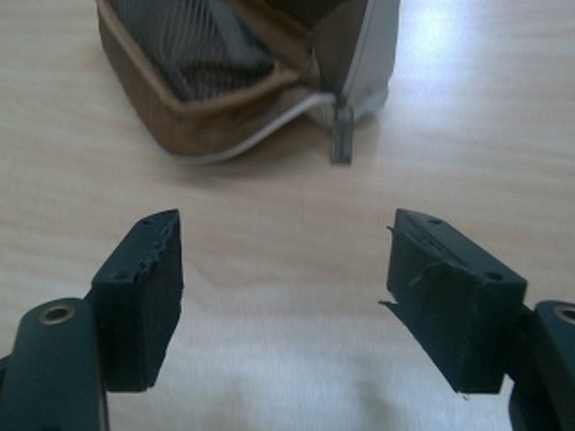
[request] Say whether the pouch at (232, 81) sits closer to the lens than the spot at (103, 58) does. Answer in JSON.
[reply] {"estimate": true}
